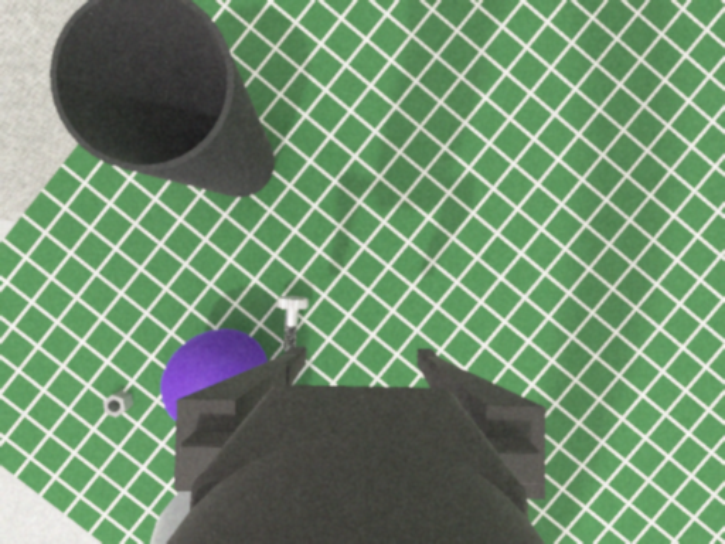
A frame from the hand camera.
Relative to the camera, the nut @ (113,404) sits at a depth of 22 centimetres.
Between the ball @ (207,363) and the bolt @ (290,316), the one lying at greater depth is the bolt.
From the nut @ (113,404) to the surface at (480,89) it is 40 centimetres.
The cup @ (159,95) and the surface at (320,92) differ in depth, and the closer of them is the cup @ (159,95).
